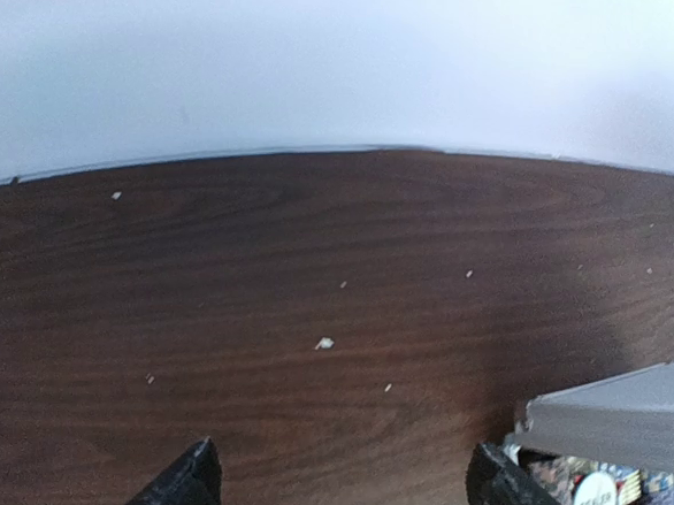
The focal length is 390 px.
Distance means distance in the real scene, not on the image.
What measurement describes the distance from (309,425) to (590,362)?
0.871 feet

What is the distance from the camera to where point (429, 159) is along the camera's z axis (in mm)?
370

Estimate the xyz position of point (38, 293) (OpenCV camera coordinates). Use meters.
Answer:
(-0.235, 0.030, 0.242)

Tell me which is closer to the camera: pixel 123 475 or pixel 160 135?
pixel 123 475

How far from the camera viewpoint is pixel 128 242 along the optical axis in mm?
276

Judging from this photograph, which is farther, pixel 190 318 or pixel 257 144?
pixel 257 144

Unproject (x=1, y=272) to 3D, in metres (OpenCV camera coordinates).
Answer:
(-0.281, 0.013, 0.241)

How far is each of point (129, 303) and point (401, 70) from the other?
280 millimetres

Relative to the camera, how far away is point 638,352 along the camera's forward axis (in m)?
0.318

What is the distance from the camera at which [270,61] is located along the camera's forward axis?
26.4 cm

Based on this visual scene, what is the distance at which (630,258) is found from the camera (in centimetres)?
37.5

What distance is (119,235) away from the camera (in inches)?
10.89

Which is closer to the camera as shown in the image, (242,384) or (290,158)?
(242,384)

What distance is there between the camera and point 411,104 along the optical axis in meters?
0.332

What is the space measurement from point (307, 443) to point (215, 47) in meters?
0.281

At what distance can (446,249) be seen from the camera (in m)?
0.326

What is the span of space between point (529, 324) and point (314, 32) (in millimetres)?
294

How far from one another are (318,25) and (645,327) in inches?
17.53

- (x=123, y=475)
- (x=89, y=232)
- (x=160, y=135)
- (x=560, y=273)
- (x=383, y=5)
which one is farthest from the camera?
(x=560, y=273)

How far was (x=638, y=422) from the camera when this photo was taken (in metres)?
0.129

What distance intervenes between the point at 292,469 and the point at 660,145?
2.136 ft

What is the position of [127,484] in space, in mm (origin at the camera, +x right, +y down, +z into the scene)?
(-140, 153, 199)

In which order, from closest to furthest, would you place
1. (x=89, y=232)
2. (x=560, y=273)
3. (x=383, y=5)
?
(x=383, y=5)
(x=89, y=232)
(x=560, y=273)
